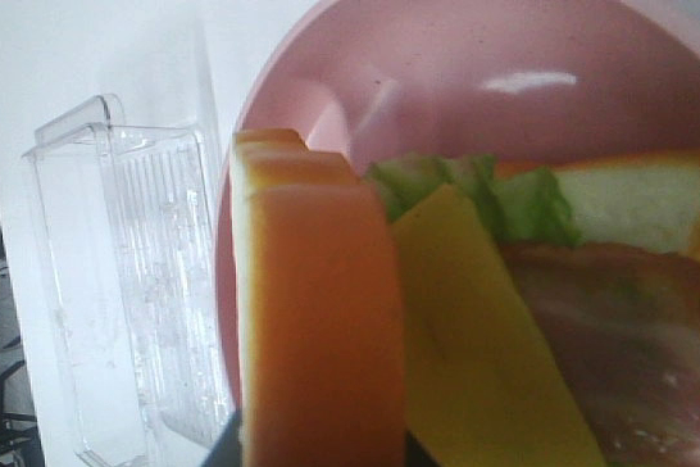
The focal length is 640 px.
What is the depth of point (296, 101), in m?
0.21
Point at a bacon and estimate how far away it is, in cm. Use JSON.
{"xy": [619, 308], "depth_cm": 11.9}
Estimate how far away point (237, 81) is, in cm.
27.2
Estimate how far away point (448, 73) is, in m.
0.17
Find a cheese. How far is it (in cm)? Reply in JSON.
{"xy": [494, 411], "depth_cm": 14.6}
